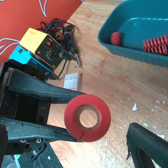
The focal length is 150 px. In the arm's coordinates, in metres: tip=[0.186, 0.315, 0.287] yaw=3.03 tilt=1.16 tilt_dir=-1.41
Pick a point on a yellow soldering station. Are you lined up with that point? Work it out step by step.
Yellow soldering station: at (42, 48)
Spot straight below the gripper: (67, 130)
Gap right in the picture ≈ -0.210 m
Gap up in the picture ≈ 0.342 m
Picture right, in the arm's axes = (cos(yaw), sin(yaw)) = (cos(3.03), sin(3.03)) = (-0.994, 0.111)
Picture up, in the arm's axes = (-sin(yaw), cos(yaw)) = (-0.111, -0.994)
Move = gap right × picture right + gap up × picture up = -0.210 × (-0.994, 0.111) + 0.342 × (-0.111, -0.994) = (0.171, -0.363) m
Target = tip + move = (0.186, 0.315) + (0.171, -0.363) = (0.357, -0.048) m
Length of the move = √(0.171² + (-0.363)²) = 0.401 m
Lined up (within 0.02 m)? 0.401 ≥ 0.02, so no
